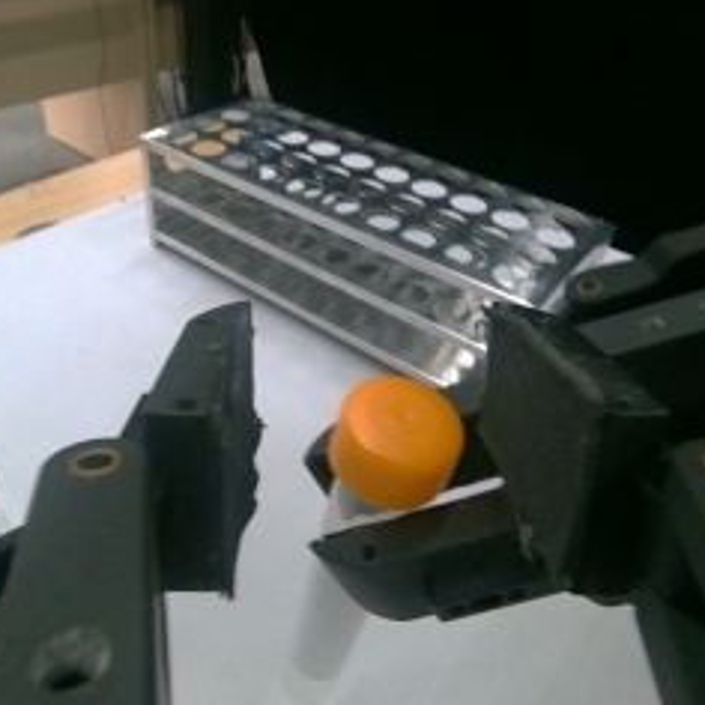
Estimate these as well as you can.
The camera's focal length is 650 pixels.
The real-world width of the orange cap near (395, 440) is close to 0.02 m.
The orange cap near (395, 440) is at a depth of 0.12 m.
